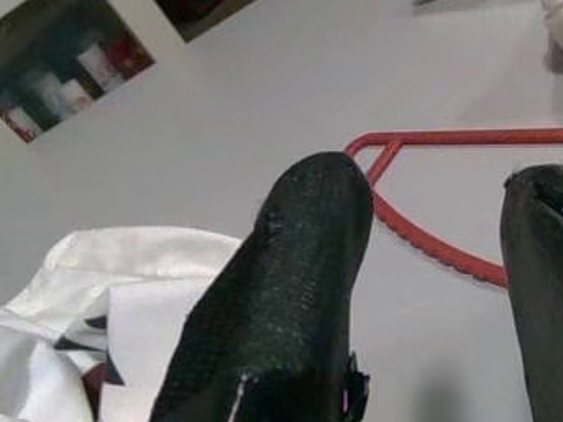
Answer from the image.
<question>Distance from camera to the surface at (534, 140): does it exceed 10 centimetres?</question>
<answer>Yep.</answer>
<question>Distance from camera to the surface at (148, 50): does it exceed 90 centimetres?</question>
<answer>Yep.</answer>
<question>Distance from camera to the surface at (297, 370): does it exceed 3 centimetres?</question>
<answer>Yep.</answer>
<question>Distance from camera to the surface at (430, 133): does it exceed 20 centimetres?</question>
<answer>Yep.</answer>
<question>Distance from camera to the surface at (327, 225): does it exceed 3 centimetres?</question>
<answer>Yep.</answer>
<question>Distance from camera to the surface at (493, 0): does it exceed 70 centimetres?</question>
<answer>Nope.</answer>
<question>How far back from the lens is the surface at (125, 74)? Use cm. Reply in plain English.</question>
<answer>That's 118.5 centimetres.</answer>
